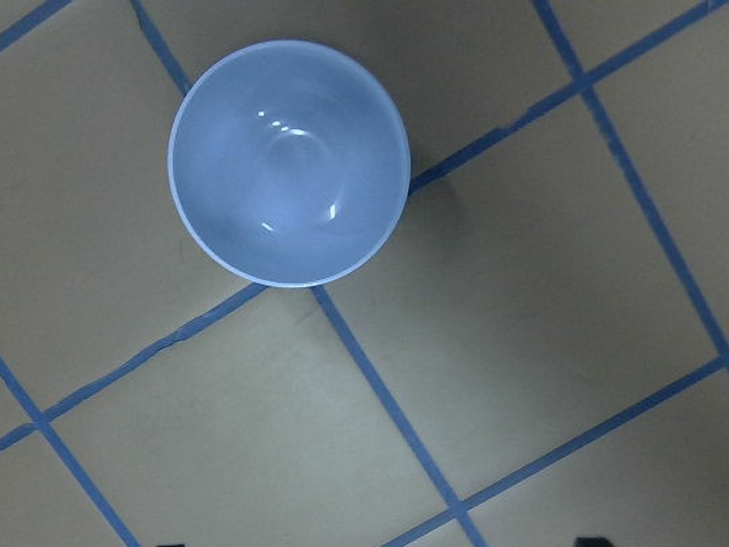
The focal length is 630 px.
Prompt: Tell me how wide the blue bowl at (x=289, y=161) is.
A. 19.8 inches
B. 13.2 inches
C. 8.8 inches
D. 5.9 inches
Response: D.

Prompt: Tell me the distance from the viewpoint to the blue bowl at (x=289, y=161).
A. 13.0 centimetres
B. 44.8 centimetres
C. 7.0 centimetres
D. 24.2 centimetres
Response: B.

